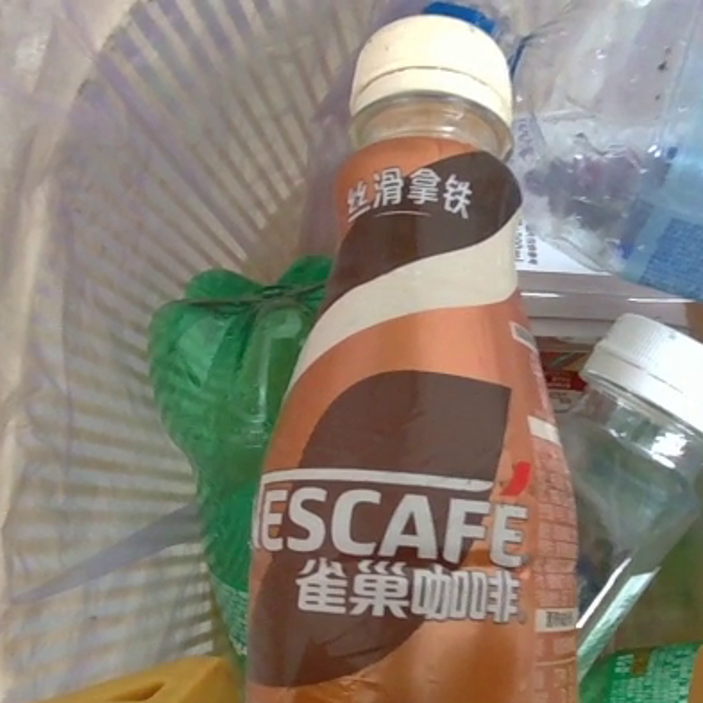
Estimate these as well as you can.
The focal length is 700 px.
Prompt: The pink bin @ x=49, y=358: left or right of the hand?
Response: left

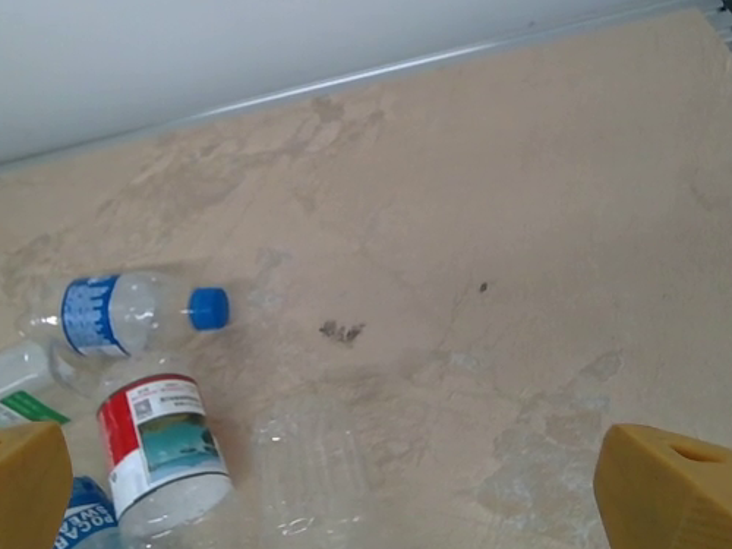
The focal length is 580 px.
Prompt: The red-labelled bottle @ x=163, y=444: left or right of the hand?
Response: left

